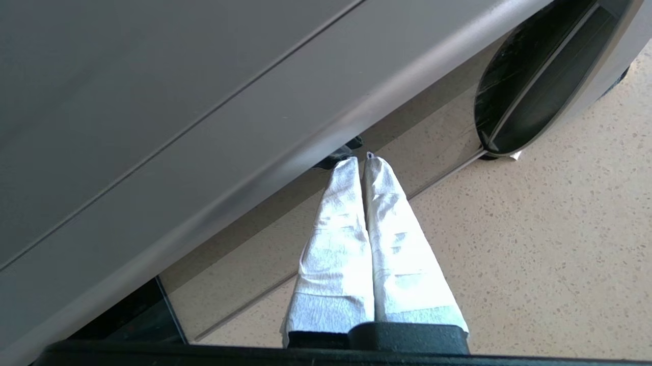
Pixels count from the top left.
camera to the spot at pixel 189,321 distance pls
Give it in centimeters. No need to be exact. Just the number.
40
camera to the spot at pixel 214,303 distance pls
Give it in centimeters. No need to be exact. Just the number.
40
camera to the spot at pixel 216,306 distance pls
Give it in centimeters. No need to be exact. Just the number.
39
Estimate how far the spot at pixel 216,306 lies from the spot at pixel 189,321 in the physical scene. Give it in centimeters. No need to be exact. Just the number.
4
